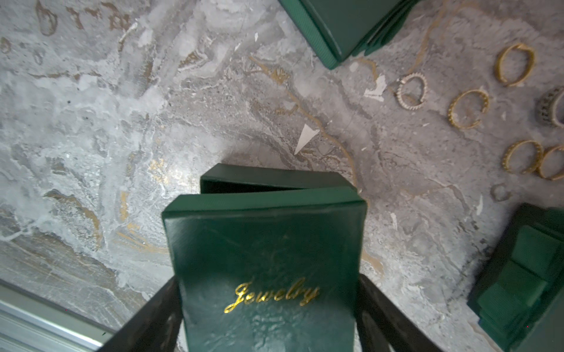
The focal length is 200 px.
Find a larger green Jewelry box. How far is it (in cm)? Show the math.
Position in the image: (265, 251)
Edge pixels: (171, 258), (359, 258)
Size in the image = 359 - 171 = 188 px
True size ≈ 7.8 cm
Depth = focal length · true size / size in the image = 200 · 7.8 / 188 = 8.3 cm
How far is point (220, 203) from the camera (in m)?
0.081
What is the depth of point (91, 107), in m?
0.129
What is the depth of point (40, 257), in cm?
16.2
